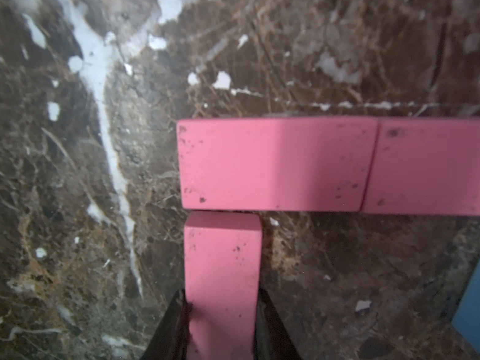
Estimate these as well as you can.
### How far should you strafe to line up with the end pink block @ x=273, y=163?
From here, 17 mm right.

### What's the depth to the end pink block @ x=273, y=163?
I'd estimate 67 mm.

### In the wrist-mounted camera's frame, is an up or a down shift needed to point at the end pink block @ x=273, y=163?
Shift up, then it points at the end pink block @ x=273, y=163.

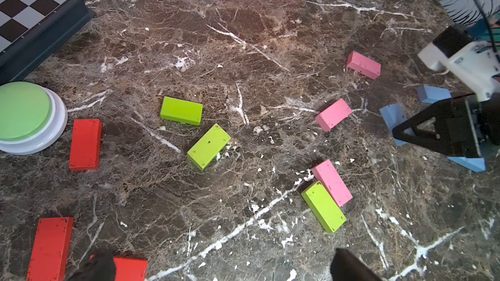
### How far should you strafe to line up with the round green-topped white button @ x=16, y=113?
From here, 240 mm left.

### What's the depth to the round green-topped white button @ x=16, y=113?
I'd estimate 262 mm.

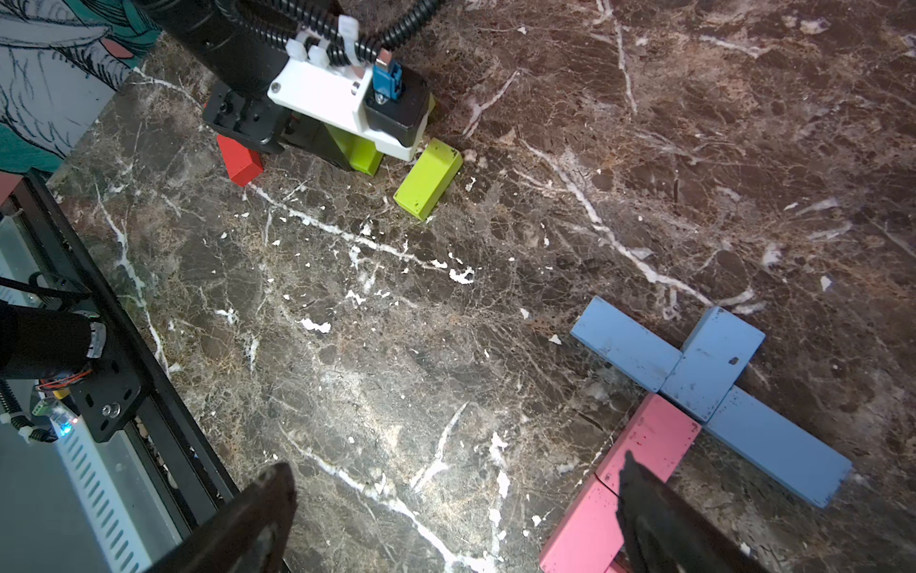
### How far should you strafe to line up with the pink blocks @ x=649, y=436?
From here, 117 mm right.

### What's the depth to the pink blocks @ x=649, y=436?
I'd estimate 193 mm.

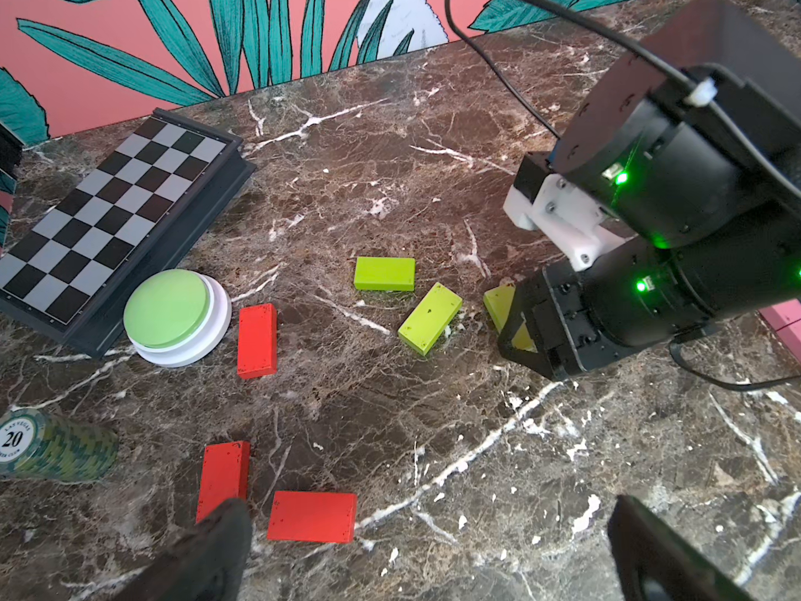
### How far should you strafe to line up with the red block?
From here, 150 mm left.

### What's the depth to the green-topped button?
I'd estimate 324 mm.

